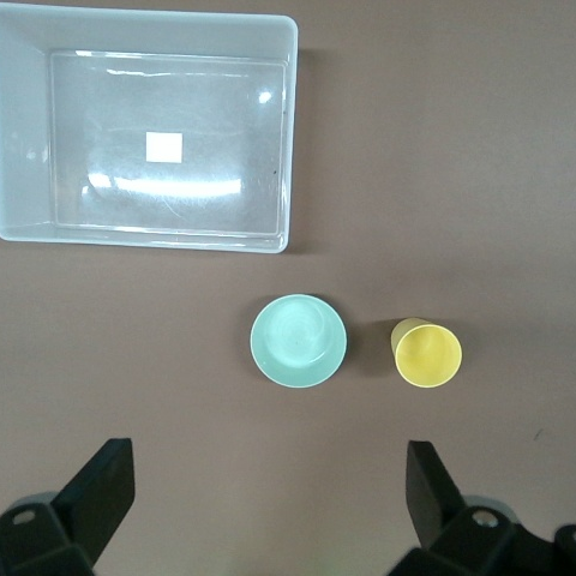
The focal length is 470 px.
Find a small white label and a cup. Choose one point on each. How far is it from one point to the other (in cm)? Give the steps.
Small white label: at (163, 144), depth ≈ 57.9 cm
Cup: at (299, 333), depth ≈ 61.6 cm
Gap across the image ≈ 29.2 cm
Depth gap = 61.6 − 57.9 = 3.7 cm
Straight-line distance = √(gap across the image² + depth gap²) = √(29.2² + 3.7²) = 29.4 cm
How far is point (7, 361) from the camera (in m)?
0.625
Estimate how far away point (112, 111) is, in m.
0.572
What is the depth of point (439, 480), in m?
0.122
